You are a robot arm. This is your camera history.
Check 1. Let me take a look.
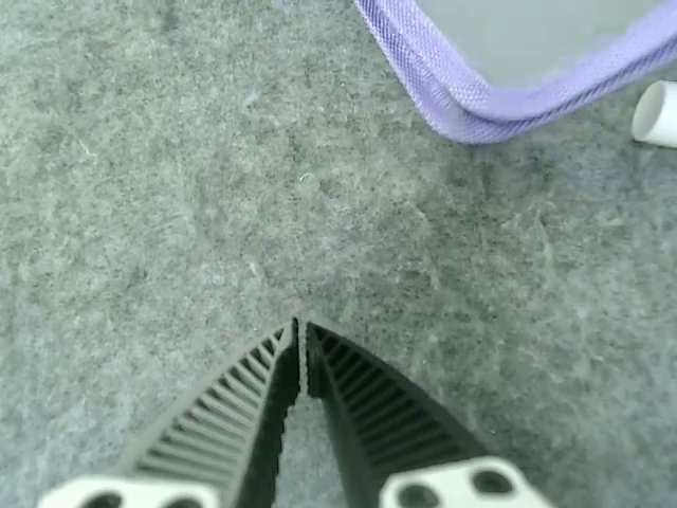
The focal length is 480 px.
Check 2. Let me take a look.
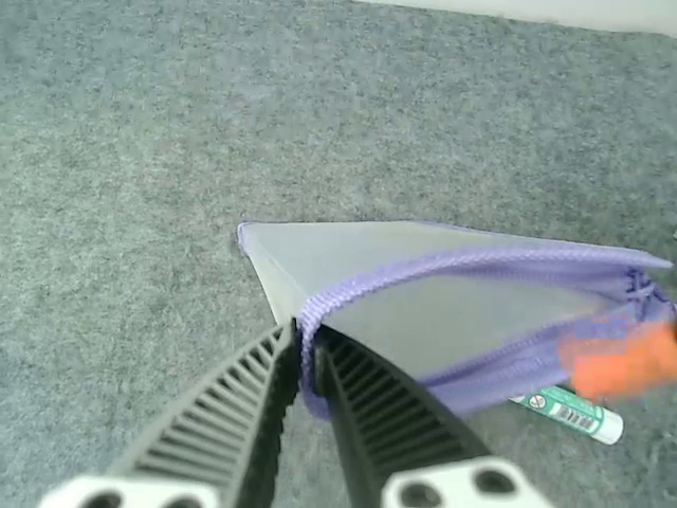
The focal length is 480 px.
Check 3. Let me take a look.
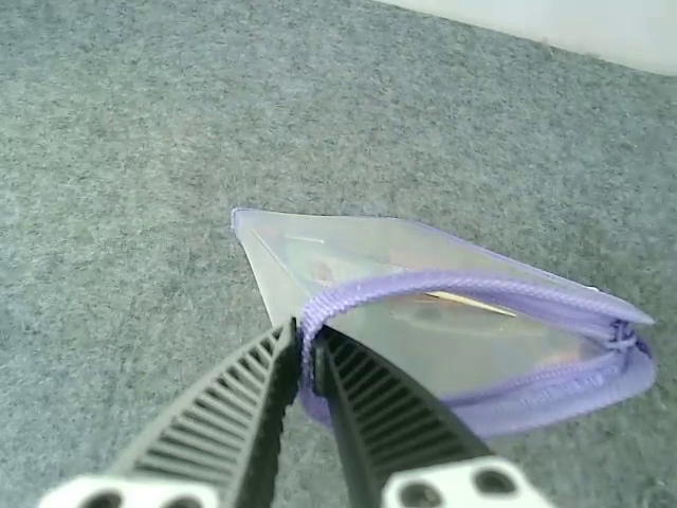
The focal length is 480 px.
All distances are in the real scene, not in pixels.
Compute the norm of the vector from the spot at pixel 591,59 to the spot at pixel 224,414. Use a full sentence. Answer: The actual distance between the spot at pixel 591,59 and the spot at pixel 224,414 is close to 48.1 cm.
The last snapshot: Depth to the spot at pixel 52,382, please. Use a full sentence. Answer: Along the camera's viewing axis, the spot at pixel 52,382 is 26.4 cm out.
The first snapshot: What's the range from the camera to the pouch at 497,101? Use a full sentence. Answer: The estimated depth of the pouch at 497,101 from the camera is 14.8 cm.
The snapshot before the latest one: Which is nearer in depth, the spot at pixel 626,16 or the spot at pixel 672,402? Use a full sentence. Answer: Between the spot at pixel 626,16 and the spot at pixel 672,402, the one that comes first in depth is the spot at pixel 672,402.
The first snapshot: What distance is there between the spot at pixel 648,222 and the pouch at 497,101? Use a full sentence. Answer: The straight-line distance between the spot at pixel 648,222 and the pouch at 497,101 is 6.6 cm.
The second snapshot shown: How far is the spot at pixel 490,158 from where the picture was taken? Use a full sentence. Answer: Along the camera's viewing axis, the spot at pixel 490,158 is 37.5 cm out.
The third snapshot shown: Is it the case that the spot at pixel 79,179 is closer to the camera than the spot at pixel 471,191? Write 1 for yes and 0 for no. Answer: 1
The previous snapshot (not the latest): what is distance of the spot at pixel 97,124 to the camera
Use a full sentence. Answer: The distance between the lens and the spot at pixel 97,124 is 34.5 cm.
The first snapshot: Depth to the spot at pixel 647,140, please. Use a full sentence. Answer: Along the camera's viewing axis, the spot at pixel 647,140 is 16.0 cm out.
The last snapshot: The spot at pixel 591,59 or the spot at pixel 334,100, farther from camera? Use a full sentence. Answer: Between the spot at pixel 591,59 and the spot at pixel 334,100, the greater distance from the camera belongs to the spot at pixel 591,59.
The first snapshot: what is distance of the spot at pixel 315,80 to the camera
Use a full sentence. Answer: Seen from the camera, the spot at pixel 315,80 lies at a depth of 18.0 cm.
